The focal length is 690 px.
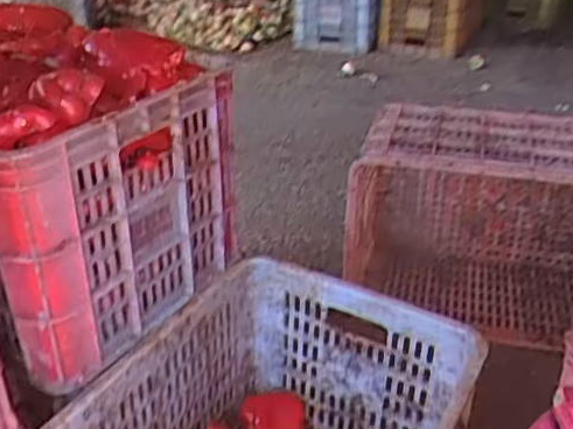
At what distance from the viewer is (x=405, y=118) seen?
1336mm

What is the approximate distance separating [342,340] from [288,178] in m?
1.03

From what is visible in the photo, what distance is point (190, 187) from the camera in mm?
845

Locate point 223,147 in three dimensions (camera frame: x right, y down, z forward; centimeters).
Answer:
(-8.0, -8.5, 87.8)

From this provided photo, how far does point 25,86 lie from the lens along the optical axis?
0.72m

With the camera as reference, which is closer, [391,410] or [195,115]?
[195,115]

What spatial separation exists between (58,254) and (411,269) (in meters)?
0.92

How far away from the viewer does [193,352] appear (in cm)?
90.7

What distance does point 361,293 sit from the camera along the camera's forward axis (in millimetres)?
904

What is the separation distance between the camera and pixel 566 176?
1113mm

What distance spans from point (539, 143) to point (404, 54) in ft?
5.71

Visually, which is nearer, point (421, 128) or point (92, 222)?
point (92, 222)

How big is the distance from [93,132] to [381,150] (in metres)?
0.65

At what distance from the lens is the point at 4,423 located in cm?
68.2

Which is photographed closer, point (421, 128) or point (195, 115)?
point (195, 115)

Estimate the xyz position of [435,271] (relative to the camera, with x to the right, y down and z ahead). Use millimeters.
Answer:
(318, 120, 1470)

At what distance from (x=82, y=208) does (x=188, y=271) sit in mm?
222

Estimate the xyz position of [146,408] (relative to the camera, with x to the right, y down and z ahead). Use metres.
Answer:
(-0.172, 0.239, 0.853)

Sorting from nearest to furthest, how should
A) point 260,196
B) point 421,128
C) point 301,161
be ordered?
point 421,128, point 260,196, point 301,161

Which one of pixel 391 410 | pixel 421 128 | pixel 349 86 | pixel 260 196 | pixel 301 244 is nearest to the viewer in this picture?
pixel 391 410

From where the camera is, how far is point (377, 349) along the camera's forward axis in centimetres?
93.7

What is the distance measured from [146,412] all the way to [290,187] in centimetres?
110.8

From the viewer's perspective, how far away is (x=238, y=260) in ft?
3.21
